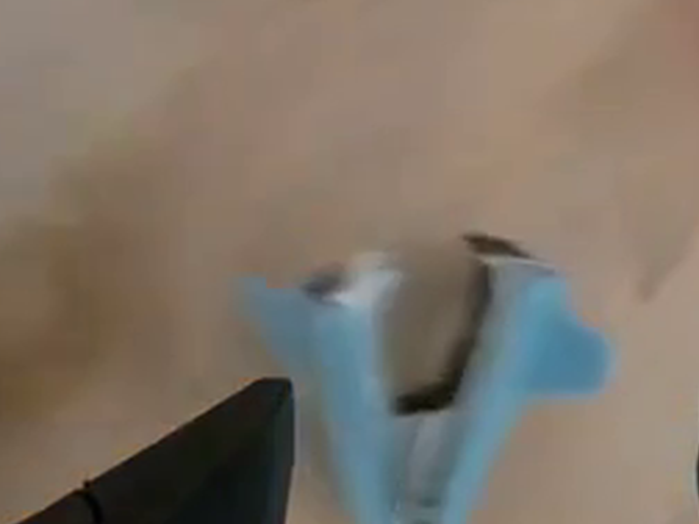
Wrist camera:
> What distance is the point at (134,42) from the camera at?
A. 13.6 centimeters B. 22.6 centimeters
A. 13.6 centimeters
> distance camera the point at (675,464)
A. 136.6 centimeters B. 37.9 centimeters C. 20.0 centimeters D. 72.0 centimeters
C. 20.0 centimeters
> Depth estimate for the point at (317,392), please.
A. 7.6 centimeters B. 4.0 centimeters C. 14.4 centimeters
C. 14.4 centimeters
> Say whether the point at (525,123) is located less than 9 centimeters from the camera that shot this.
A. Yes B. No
B. No
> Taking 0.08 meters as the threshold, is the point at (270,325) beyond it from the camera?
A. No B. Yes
B. Yes
